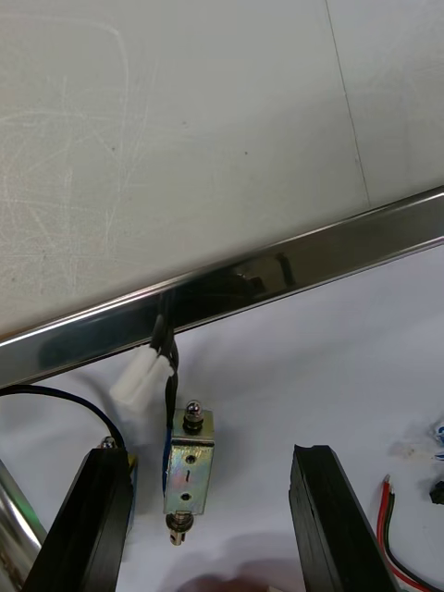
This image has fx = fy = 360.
In this photo, does the point at (251, 353) lie less than 0.074 m from the point the shot was taken from? Return a boolean.
Answer: False
Guess how far the point at (344, 228) is from the lens.
Answer: 0.110 m, roughly.
How far does the point at (27, 76) sit from the point at (426, 529)?
Answer: Roughly 0.209 m in a straight line.
Is it the case that the point at (426, 529) is closer to the camera than the point at (27, 76)? Return a boolean.
Answer: False
how far away is the point at (317, 288) from the camera in this shot
Answer: It's about 0.114 m away.
Is the point at (261, 409) less than 0.31 m out from the lens? Return a boolean.
Answer: True
How far off is the point at (135, 23) from whoever took this picture?
Answer: Its depth is about 0.093 m.
